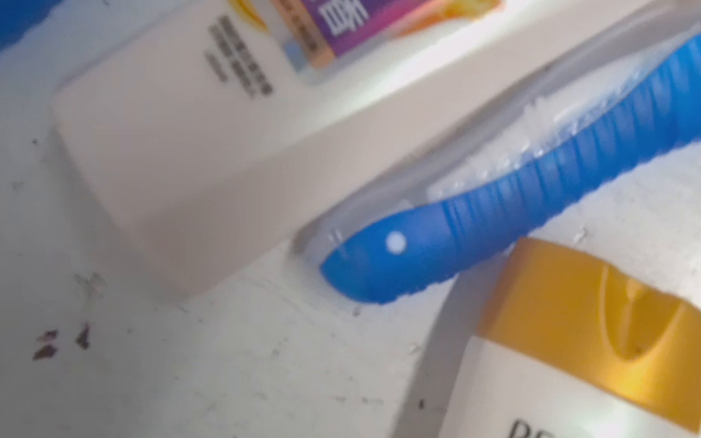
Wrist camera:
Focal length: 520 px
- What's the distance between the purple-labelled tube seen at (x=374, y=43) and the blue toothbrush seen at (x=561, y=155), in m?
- 0.035 m
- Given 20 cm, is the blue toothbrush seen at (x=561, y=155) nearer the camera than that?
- yes
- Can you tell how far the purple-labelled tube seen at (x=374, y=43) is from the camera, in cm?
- 8.2 cm
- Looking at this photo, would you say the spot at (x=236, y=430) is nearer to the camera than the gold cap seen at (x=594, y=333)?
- no
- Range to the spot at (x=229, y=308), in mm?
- 102 mm
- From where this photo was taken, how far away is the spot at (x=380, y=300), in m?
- 0.093 m
